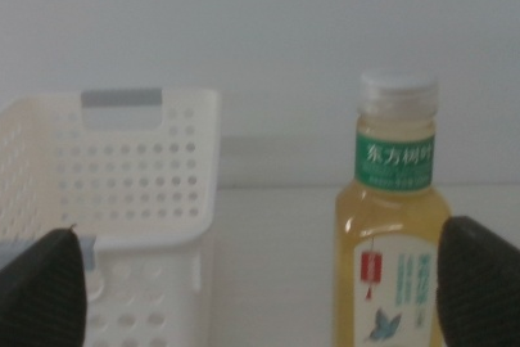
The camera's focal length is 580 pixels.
Please indicate whether the bottle is to the right or left of the gripper jaws in the image. -> right
Moving the gripper 8 inches ahead, are its fingertips left short of the bottle? Write 1 for yes and 0 for no. -> 0
